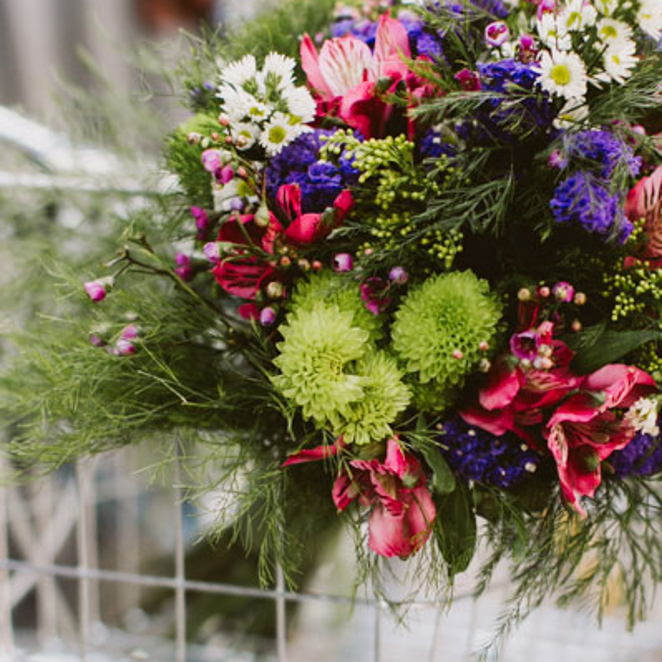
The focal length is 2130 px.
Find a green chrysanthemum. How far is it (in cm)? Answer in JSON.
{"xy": [339, 364], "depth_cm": 78.7}
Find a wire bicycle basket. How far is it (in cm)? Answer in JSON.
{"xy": [156, 621], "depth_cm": 105.3}
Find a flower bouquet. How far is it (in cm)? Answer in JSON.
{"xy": [460, 257], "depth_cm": 80.5}
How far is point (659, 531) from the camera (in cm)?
86.5
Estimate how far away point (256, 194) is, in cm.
81.6
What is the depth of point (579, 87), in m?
0.781
